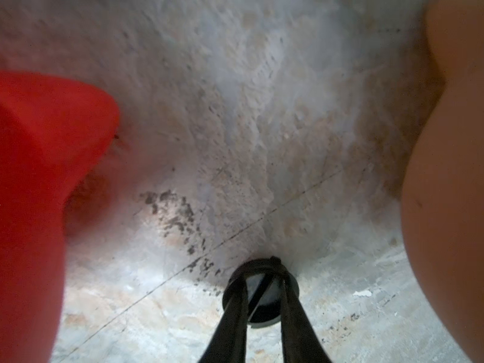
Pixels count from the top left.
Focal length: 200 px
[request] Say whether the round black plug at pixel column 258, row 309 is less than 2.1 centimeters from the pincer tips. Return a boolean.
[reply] True
